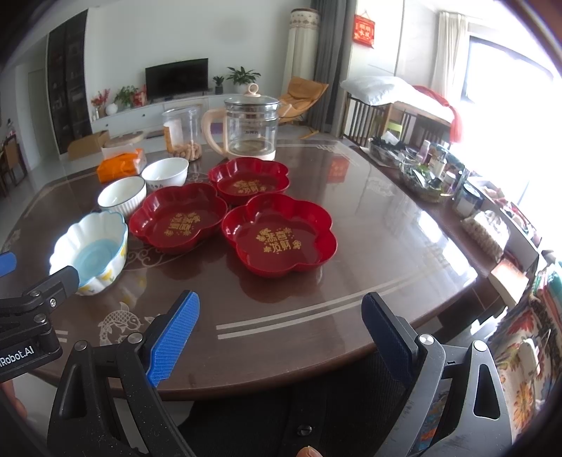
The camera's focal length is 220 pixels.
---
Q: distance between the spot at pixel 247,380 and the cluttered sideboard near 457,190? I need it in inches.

about 38.7in

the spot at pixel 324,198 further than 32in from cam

no

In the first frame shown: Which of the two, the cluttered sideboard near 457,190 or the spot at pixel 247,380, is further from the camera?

the cluttered sideboard near 457,190

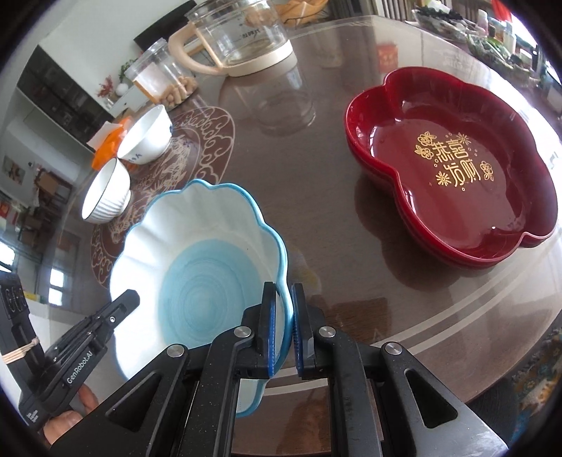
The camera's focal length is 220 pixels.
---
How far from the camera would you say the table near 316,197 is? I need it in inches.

about 6.9in

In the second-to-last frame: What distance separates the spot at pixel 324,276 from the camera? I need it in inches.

about 12.7in

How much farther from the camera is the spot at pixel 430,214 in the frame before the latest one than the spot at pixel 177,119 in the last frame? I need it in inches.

10.0in

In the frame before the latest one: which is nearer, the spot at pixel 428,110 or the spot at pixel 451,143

the spot at pixel 428,110

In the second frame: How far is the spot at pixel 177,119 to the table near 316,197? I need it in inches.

about 13.6in

